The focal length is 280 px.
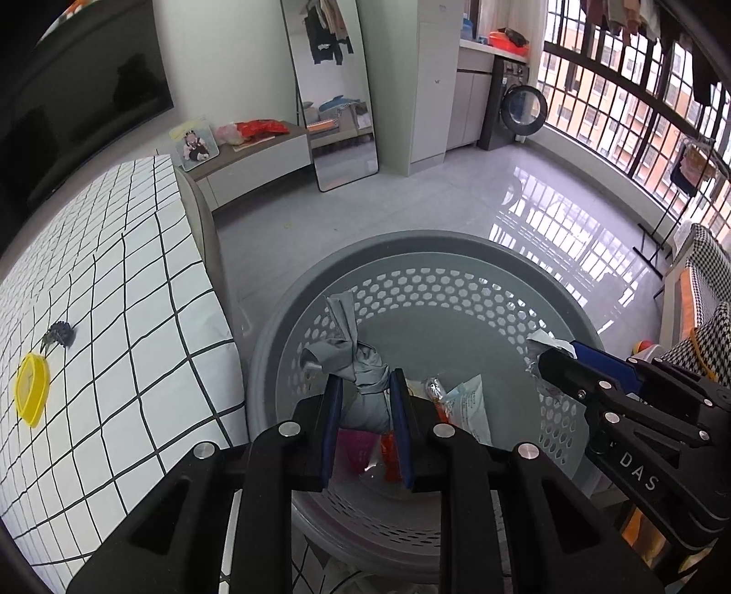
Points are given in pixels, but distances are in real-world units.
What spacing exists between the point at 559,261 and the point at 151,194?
1589mm

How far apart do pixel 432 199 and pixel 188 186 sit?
53.94 inches

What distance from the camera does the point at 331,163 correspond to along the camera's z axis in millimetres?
1393

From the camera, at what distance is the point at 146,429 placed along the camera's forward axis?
111mm

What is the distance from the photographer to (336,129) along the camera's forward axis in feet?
4.233

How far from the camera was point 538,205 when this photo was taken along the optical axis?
1.468 metres

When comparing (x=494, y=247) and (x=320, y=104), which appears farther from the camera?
(x=320, y=104)

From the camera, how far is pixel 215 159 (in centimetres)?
105.0

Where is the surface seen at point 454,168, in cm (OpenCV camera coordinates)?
(58.3, -90.8, 164.1)

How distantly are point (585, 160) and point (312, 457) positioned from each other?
2884 millimetres

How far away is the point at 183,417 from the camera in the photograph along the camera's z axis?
0.118m

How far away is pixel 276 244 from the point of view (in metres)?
1.225

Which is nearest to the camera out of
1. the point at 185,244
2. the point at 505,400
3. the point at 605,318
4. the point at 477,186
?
the point at 185,244

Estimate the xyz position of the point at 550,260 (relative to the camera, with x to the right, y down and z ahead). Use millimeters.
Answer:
(940, -232, 1197)

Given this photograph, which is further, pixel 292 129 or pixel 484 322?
pixel 292 129

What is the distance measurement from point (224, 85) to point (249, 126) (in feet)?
0.908

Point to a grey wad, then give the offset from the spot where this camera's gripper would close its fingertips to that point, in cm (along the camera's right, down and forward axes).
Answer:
(366,379), offset (0.0, -0.3, -1.3)

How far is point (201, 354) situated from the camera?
0.139 m
